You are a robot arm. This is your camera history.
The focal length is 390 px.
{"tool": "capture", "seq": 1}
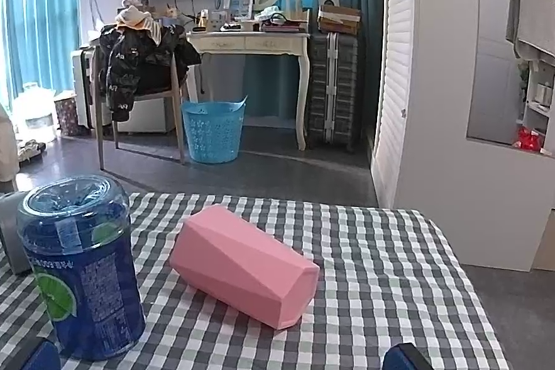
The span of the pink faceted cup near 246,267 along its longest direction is 10.8 cm.
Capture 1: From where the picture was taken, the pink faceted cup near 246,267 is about 25.9 cm away.
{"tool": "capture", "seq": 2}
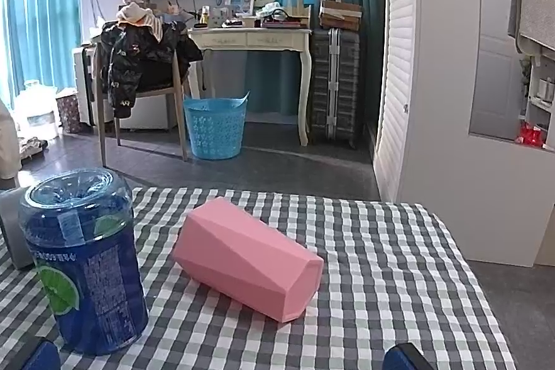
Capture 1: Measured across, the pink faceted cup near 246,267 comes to 5.8 cm.
